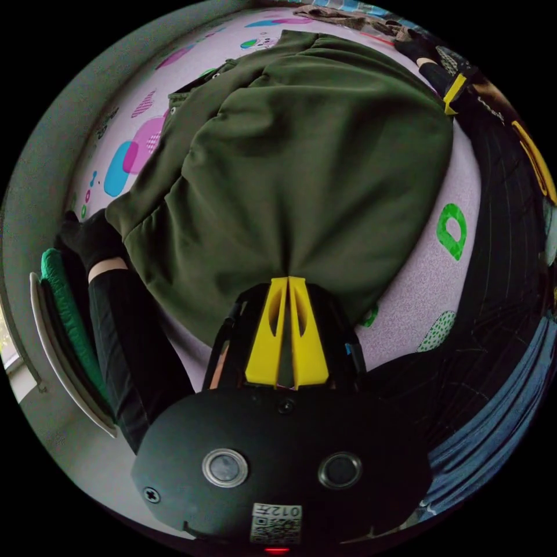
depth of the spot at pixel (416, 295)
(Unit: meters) Approx. 0.202 m
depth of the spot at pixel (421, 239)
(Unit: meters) Approx. 0.189 m
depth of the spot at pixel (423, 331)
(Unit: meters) Approx. 0.211 m
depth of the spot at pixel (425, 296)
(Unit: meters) Approx. 0.201 m
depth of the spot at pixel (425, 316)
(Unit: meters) Approx. 0.206 m
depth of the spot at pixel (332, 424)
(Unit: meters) Approx. 0.040 m
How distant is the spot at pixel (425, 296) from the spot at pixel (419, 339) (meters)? Approx. 0.079 m
